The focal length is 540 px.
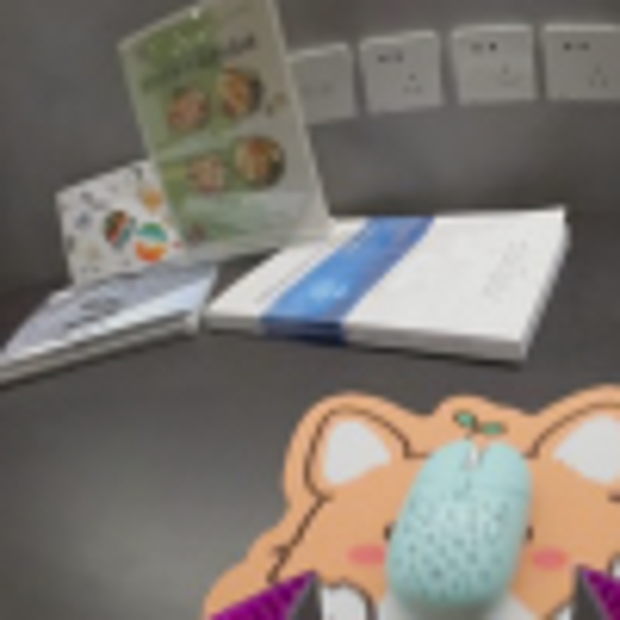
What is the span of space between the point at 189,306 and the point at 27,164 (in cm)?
51.7

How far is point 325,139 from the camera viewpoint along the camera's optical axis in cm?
64.6

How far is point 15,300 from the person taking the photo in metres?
0.881

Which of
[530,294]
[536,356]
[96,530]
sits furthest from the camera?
[530,294]

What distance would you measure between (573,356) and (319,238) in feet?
1.106

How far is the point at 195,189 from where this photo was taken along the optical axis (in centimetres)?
65.1

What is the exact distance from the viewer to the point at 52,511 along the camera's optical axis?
34.3 cm

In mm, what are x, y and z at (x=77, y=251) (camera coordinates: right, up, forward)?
(-357, 95, 766)

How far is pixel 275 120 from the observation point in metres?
0.574

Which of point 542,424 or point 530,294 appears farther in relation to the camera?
point 530,294

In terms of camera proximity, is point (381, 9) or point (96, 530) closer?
point (96, 530)

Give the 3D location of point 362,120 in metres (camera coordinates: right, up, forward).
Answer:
(0.054, 0.226, 0.621)

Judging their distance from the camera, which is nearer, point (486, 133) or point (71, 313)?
point (486, 133)

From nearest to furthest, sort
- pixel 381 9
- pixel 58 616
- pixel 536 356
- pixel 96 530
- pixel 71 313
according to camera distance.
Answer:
pixel 58 616, pixel 96 530, pixel 536 356, pixel 381 9, pixel 71 313

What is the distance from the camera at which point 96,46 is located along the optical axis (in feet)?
2.237

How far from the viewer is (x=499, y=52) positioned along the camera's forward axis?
526 mm

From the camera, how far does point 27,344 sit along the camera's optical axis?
611 mm

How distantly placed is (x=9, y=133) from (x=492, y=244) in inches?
32.30

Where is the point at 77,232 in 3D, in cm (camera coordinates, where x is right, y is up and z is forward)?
(-35.6, 12.2, 76.0)

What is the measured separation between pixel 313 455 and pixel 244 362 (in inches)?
5.89

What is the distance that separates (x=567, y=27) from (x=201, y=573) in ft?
1.971

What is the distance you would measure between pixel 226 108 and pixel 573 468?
514 millimetres

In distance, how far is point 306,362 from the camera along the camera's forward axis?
431 mm
